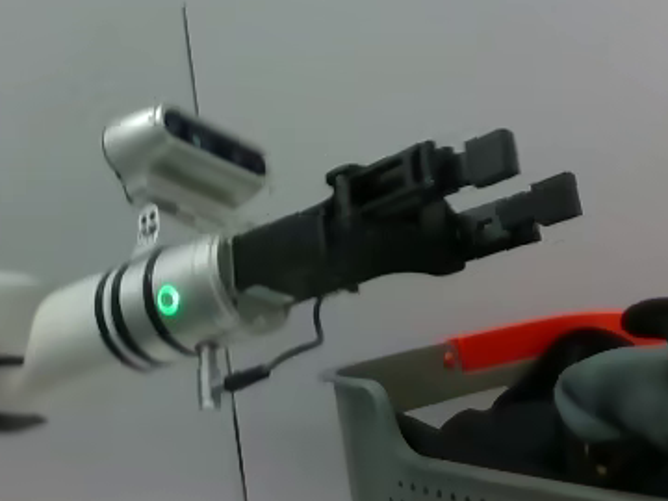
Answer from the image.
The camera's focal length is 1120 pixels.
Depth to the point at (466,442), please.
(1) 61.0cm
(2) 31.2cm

(1) 61.0cm

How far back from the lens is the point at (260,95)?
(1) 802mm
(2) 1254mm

(1) 802mm

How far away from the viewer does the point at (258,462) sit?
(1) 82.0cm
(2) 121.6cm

(1) 82.0cm

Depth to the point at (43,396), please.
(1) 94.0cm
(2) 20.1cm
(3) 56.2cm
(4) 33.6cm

(3) 56.2cm

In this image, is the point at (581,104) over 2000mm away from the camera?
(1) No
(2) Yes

(1) No

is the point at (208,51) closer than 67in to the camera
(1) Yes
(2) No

(1) Yes

